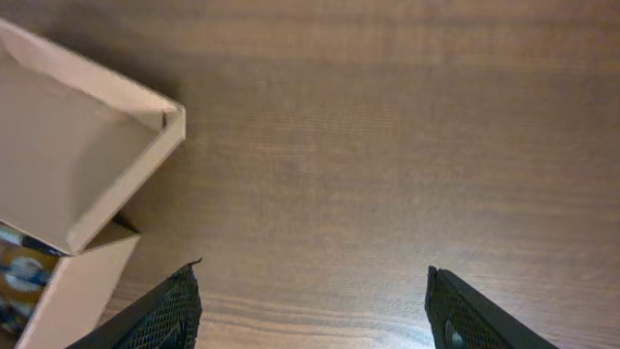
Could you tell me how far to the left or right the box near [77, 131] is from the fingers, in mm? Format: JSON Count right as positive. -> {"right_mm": -215}
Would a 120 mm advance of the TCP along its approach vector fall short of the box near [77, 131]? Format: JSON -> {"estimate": true}
